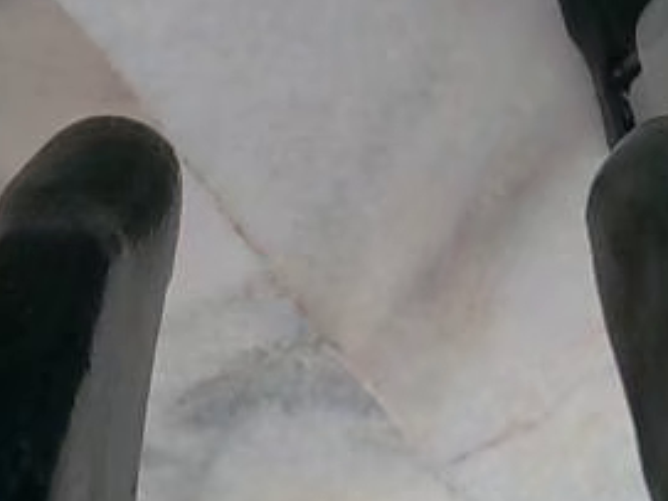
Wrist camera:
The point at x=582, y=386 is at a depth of sixty-five centimetres.
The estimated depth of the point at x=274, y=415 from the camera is sixty-eight centimetres.
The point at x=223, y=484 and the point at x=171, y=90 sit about twenty-seven centimetres from each other.
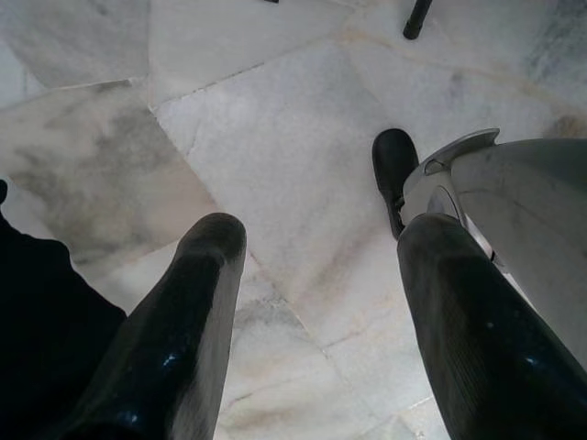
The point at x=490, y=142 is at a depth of twenty-five centimetres.
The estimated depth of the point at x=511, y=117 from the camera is fifty-five centimetres.
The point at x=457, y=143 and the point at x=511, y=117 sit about thirty-six centimetres from each other.
